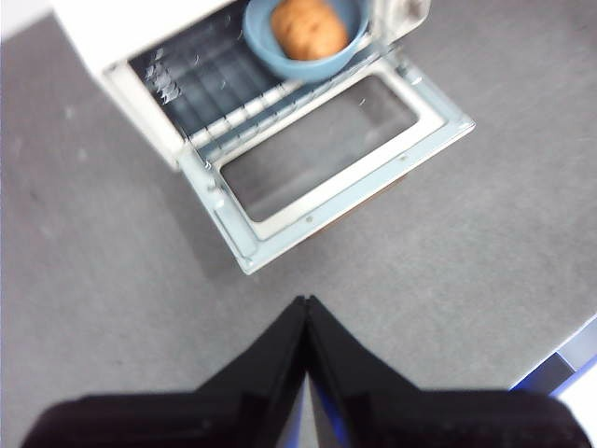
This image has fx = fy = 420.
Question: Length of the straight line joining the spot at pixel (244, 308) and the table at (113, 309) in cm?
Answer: 14.8 cm

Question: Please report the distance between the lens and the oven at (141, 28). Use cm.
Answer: 34.0 cm

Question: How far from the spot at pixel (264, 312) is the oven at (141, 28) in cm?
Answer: 29.1 cm

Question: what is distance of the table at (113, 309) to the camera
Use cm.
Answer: 47.4 cm

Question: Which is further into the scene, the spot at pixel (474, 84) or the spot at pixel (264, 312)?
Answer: the spot at pixel (474, 84)

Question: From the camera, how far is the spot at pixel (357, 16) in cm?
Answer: 48.6 cm

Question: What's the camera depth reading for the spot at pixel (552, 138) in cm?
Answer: 49.3 cm

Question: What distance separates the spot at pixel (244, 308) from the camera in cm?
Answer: 46.1 cm

